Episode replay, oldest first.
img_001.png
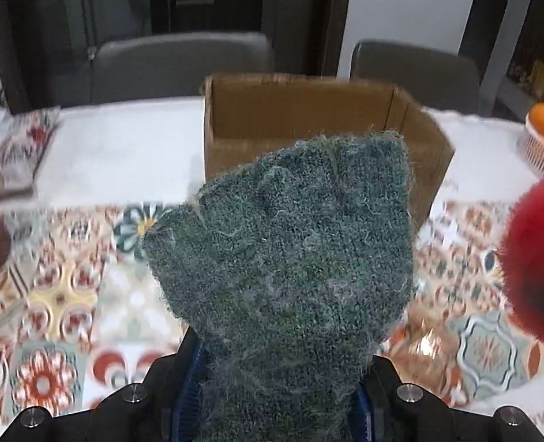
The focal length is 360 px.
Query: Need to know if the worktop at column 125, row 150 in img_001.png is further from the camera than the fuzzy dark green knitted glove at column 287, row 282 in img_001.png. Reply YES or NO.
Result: YES.
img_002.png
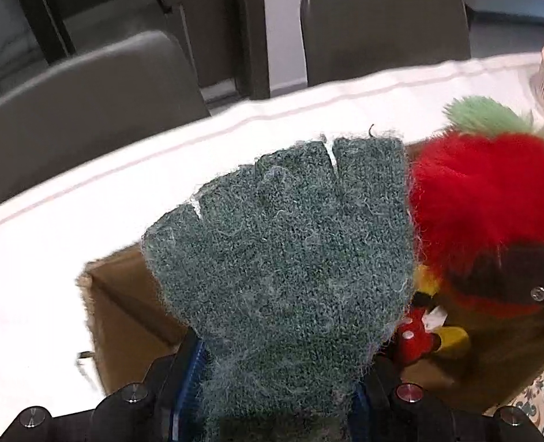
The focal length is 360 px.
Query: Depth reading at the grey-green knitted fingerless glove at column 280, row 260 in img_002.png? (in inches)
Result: The distance from the camera to the grey-green knitted fingerless glove at column 280, row 260 in img_002.png is 3.4 inches.
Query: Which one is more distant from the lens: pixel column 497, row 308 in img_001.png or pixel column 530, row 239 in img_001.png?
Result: Comparing pixel column 530, row 239 in img_001.png and pixel column 497, row 308 in img_001.png, the more distant object is pixel column 497, row 308 in img_001.png.
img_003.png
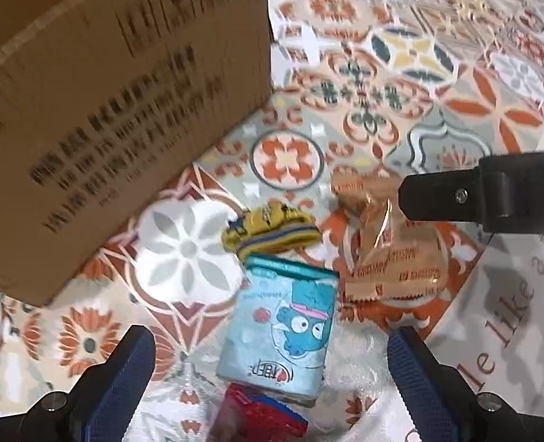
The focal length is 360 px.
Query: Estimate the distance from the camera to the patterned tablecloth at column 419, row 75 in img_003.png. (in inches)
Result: The depth of the patterned tablecloth at column 419, row 75 in img_003.png is 11.2 inches.
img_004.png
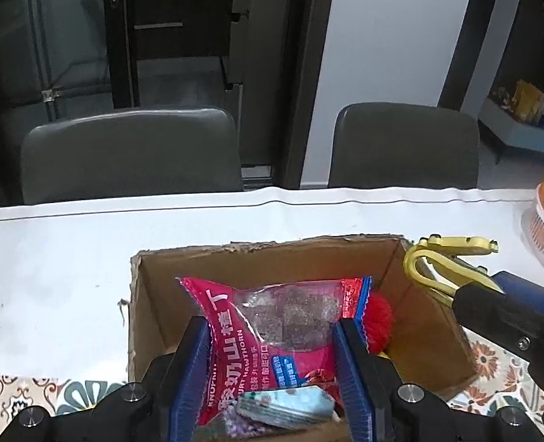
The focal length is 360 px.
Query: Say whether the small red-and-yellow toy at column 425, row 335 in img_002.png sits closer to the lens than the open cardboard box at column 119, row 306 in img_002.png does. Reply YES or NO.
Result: NO.
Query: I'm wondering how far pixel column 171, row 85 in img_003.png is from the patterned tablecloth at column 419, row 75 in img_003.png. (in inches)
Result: Measured in 3D, the distance from the patterned tablecloth at column 419, row 75 in img_003.png to pixel column 171, row 85 in img_003.png is 8.8 inches.
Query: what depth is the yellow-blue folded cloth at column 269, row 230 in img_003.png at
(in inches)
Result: The camera is separated from the yellow-blue folded cloth at column 269, row 230 in img_003.png by 7.8 inches.
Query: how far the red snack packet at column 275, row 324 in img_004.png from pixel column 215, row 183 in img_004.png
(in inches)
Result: The distance from the red snack packet at column 275, row 324 in img_004.png to pixel column 215, row 183 in img_004.png is 18.0 inches.
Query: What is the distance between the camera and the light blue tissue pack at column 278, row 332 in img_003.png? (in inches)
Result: The distance between the lens and the light blue tissue pack at column 278, row 332 in img_003.png is 6.6 inches.
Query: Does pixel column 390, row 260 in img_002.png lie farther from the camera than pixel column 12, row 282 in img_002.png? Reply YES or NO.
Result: NO.
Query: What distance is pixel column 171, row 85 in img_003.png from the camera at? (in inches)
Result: The estimated depth of pixel column 171, row 85 in img_003.png from the camera is 6.8 inches.
